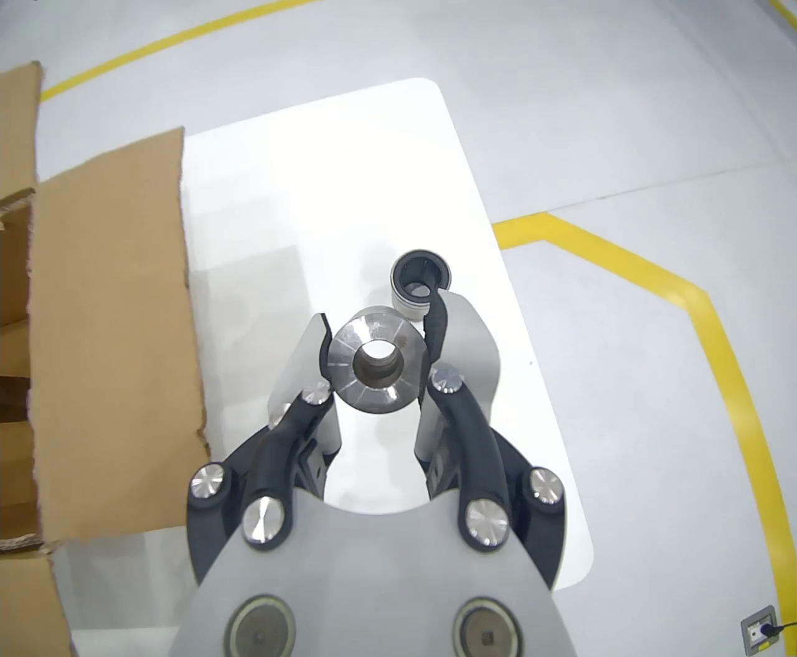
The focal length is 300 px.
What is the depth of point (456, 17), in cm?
121.7
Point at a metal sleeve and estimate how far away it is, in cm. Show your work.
Position in the image: (340, 368)
Opposite edges: (343, 326), (413, 400)
Apparent size = sqrt((413 - 343)**2 + (400 - 326)**2) = 102 px
Actual size ~ 3.6 cm
Distance from the camera = focal length * actual size / apparent size = 300 * 3.6 / 102 = 10.6 cm
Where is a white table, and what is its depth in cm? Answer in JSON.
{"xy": [349, 206], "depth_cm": 34.7}
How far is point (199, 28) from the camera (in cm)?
135.6
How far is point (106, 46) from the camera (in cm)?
140.6
